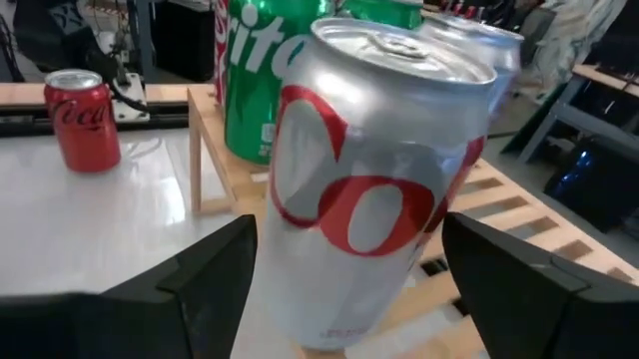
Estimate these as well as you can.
**Actual length of the red can at column 76, row 90, please.**
12.7 cm or so.

**Is the red can at column 76, row 90 or the silver can at column 493, row 44 the nearer one?**
Pretty sure it's the silver can.

